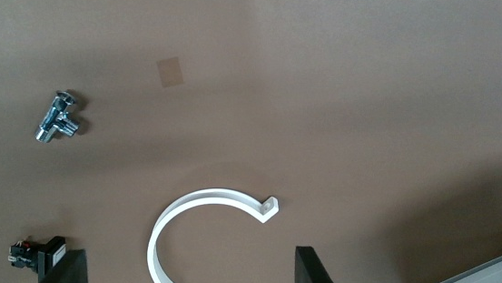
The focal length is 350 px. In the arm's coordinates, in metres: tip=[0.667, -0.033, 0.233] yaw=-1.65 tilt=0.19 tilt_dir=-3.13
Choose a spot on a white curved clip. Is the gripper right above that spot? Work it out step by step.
White curved clip: pixel (225, 197)
Spot straight below the gripper: (202, 116)
Error right in the image ≈ 0.025 m
Error up in the image ≈ -0.095 m
Image right, in the arm's axes = (cos(yaw), sin(yaw)) = (cos(-1.65), sin(-1.65)) = (-0.079, -0.997)
Image up, in the arm's axes = (-sin(yaw), cos(yaw)) = (0.997, -0.079)
Move = error right * image right + error up * image up = 0.025 * (-0.079, -0.997) + (-0.095) * (0.997, -0.079) = (-0.097, -0.017) m
New position = tip + move = (0.667, -0.033) + (-0.097, -0.017) = (0.570, -0.050) m
Distance to move = sqrt((-0.097)^2 + (-0.017)^2) = 0.098 m
Lined up (within 0.02 m)? 0.098 >= 0.02, so no
